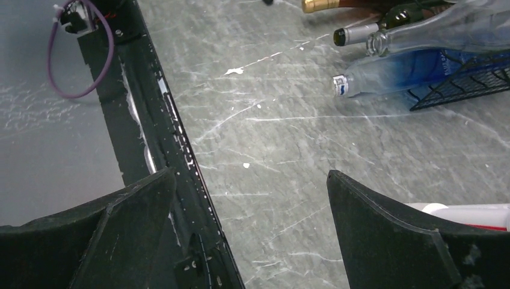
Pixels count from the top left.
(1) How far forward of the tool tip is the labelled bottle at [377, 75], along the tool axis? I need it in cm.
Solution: Roughly 23.5 cm.
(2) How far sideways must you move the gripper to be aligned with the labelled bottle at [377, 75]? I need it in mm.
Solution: Right by 176 mm.
